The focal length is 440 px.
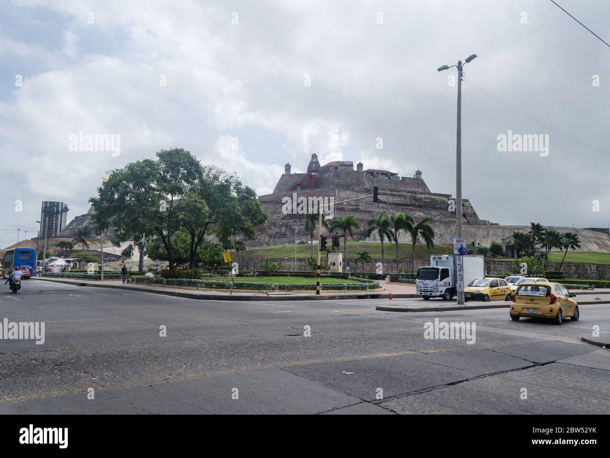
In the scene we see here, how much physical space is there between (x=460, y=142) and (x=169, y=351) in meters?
18.5

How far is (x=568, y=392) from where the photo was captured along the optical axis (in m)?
6.05

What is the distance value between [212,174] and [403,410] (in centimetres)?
3363

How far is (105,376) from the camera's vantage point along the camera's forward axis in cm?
633

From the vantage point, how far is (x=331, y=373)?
6.74 m

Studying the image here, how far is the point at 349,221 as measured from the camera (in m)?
61.1

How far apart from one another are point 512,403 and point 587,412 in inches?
31.5

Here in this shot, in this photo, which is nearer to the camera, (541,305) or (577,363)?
(577,363)

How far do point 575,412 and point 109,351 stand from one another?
738cm

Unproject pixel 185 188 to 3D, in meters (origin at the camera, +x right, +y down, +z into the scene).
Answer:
(-9.34, -3.19, 34.66)

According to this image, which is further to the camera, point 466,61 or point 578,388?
point 466,61

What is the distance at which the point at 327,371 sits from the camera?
6896 millimetres

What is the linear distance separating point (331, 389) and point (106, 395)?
2.80m

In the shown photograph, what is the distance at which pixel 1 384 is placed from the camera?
5.90 m

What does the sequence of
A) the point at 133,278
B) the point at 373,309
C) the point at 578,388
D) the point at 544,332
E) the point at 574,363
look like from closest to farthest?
the point at 578,388 → the point at 574,363 → the point at 544,332 → the point at 373,309 → the point at 133,278

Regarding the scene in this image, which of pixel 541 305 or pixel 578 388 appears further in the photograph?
pixel 541 305

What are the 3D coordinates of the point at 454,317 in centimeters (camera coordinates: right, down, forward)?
(544, 321, 1604)

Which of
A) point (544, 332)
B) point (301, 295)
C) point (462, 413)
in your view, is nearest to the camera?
point (462, 413)

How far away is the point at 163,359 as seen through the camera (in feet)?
24.6

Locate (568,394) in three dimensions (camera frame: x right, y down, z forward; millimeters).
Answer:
(3543, 2223, 5926)

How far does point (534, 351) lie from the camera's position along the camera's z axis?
364 inches

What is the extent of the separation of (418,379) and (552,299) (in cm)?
1030

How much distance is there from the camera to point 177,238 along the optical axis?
58.4 m
